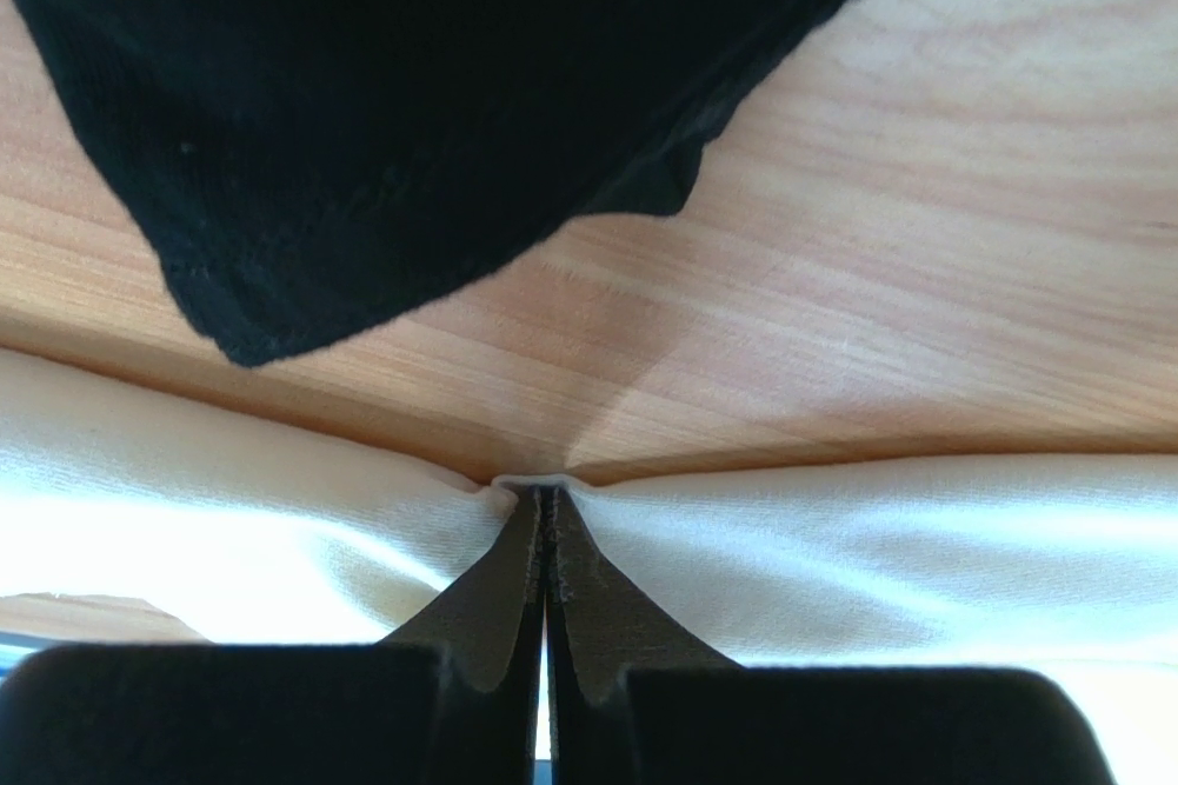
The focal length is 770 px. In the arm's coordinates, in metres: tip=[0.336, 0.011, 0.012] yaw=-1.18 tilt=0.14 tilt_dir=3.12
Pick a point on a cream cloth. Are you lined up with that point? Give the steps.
Cream cloth: at (1085, 567)
Going straight down, the gripper lands at: (546, 492)
Gap right in the image ≈ 0.100 m
Gap up in the image ≈ 0.003 m
Image right, in the arm's axes = (cos(yaw), sin(yaw)) = (cos(-1.18), sin(-1.18)) = (0.381, -0.925)
Image up, in the arm's axes = (-sin(yaw), cos(yaw)) = (0.925, 0.381)
Move = gap right × image right + gap up × image up = 0.100 × (0.381, -0.925) + 0.003 × (0.925, 0.381) = (0.041, -0.091) m
Target = tip + move = (0.336, 0.011) + (0.041, -0.091) = (0.377, -0.080) m
Distance to move = √(0.041² + (-0.091)²) = 0.100 m
Lined up (within 0.02 m)? 0.100 ≥ 0.02, so no
